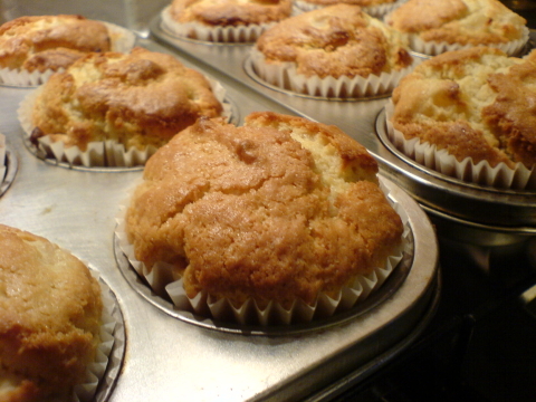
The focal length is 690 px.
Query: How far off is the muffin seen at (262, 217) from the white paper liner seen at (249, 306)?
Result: 2.2 cm
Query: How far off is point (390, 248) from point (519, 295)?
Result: 5.7 cm
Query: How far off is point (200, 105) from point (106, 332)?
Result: 9.3 cm
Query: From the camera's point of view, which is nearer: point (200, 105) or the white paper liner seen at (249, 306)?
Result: the white paper liner seen at (249, 306)
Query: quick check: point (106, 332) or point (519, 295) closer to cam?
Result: point (106, 332)
